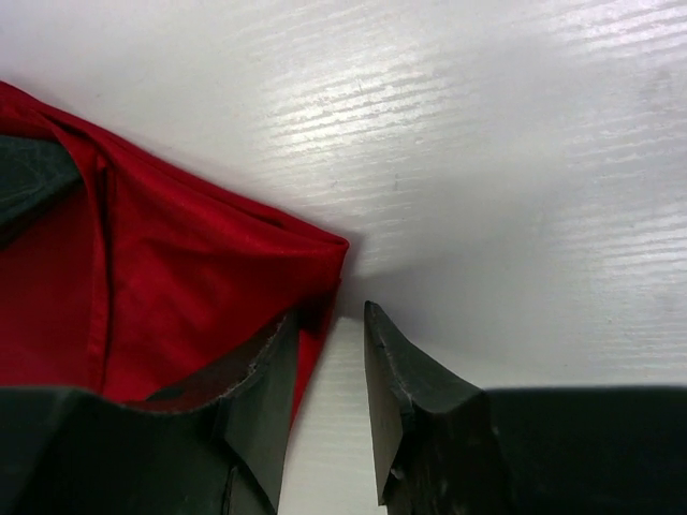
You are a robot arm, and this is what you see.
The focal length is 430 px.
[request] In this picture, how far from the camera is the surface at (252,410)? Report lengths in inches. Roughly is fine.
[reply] It's 3in away.
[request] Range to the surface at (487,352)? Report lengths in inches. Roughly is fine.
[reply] I'd say 6in.
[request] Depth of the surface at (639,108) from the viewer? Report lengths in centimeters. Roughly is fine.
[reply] 11cm, roughly.
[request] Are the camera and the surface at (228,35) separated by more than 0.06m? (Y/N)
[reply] Y
